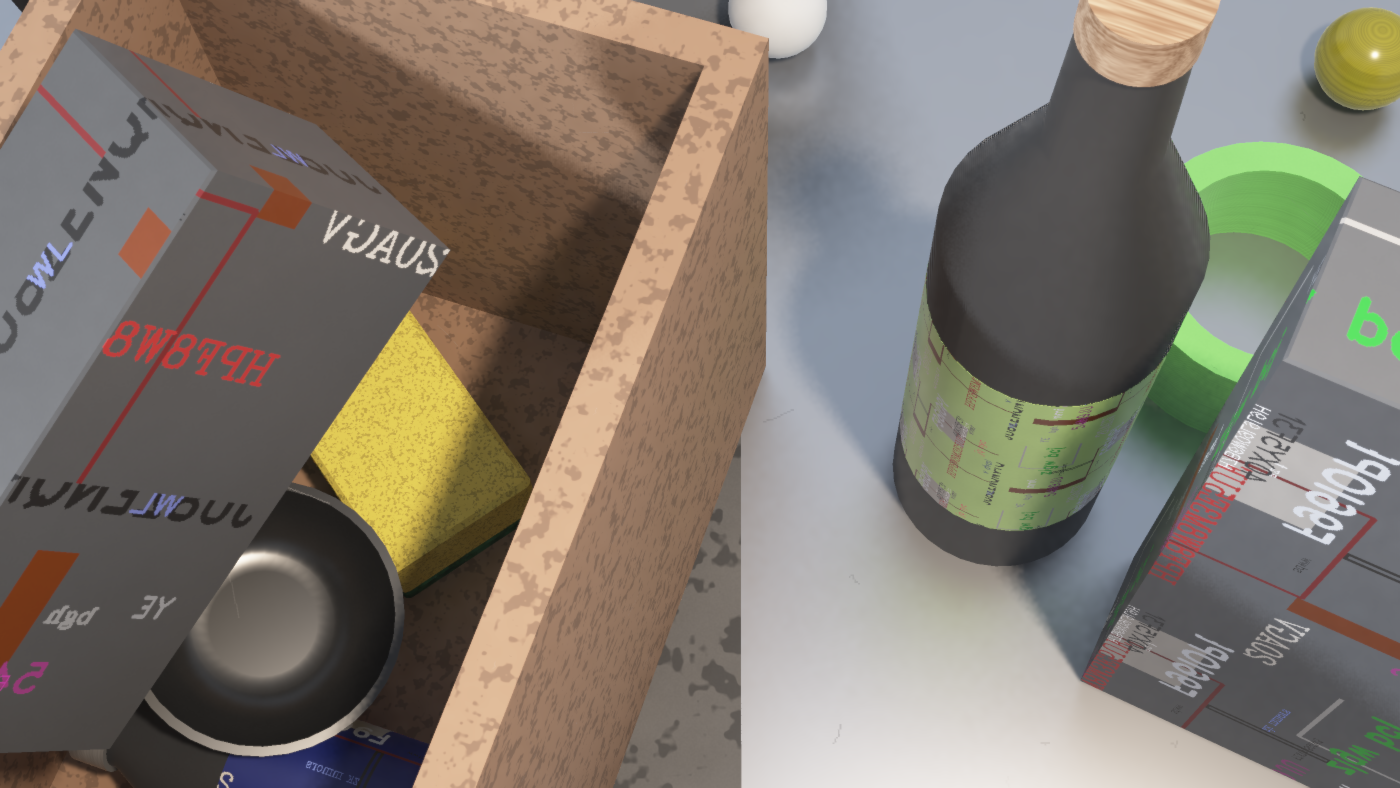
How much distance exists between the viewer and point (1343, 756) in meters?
0.600

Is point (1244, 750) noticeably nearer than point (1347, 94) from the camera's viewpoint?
Yes

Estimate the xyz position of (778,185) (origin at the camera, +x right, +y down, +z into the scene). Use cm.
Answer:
(3.1, -8.3, 74.2)

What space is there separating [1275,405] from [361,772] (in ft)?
1.042

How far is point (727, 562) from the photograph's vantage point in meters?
0.681

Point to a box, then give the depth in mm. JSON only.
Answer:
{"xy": [164, 362], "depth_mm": 420}

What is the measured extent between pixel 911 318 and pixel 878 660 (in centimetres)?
13.6

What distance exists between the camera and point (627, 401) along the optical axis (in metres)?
0.469

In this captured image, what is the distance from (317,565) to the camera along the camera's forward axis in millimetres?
625

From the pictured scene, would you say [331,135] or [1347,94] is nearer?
[331,135]

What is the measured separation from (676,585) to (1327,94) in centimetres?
32.8

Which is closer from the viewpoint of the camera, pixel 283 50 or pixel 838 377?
pixel 283 50

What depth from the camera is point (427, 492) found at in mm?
656

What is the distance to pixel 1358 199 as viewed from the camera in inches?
16.50

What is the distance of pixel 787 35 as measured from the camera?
0.738 metres

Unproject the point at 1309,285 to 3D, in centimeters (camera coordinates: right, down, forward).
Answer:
(13.9, -2.5, 42.4)

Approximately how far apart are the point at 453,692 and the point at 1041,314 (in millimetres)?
185

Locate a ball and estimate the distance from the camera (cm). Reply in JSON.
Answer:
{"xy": [1360, 59], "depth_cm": 71.7}

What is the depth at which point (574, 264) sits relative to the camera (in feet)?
2.138
